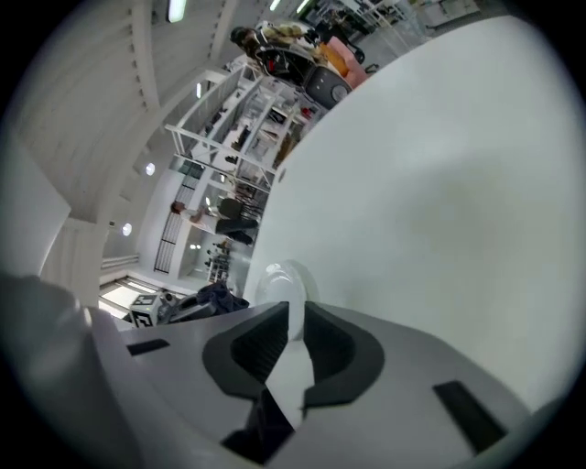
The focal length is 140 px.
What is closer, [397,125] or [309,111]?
[397,125]

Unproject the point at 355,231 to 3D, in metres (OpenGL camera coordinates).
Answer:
(0.070, 0.003, -0.152)

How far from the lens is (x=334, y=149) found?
0.745 ft

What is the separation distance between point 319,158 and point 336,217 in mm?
157

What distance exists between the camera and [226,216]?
2.522 meters

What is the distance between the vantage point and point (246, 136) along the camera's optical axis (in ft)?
5.036

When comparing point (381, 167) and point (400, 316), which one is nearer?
point (400, 316)

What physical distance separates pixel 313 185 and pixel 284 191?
0.145m

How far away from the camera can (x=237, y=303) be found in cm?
27.1

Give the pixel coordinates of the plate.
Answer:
(282, 280)

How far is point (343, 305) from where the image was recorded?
13.7 cm

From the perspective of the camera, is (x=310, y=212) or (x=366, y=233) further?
(x=310, y=212)

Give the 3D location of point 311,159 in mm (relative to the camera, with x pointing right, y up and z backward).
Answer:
(37, 169, -292)

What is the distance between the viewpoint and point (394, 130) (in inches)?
4.97

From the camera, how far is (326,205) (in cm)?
20.9

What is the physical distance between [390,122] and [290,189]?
0.259m

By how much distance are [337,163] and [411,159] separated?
0.400 feet

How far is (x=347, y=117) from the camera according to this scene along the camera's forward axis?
0.211 metres
